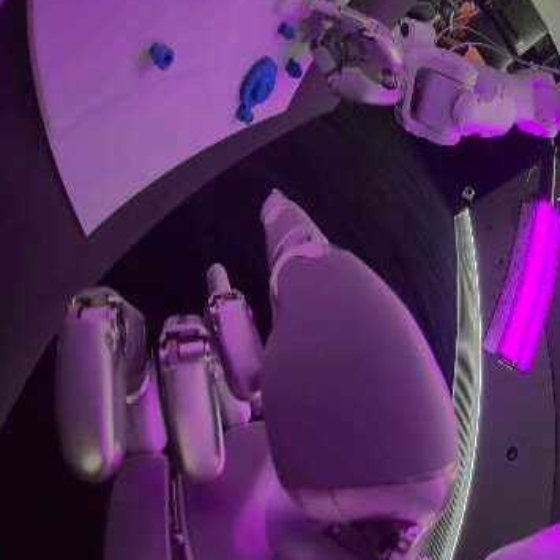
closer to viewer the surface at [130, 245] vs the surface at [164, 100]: surface at [164, 100]
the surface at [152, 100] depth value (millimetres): 138
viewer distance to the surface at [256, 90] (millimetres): 239
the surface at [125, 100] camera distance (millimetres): 114
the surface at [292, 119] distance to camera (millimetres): 483
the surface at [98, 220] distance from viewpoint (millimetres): 173
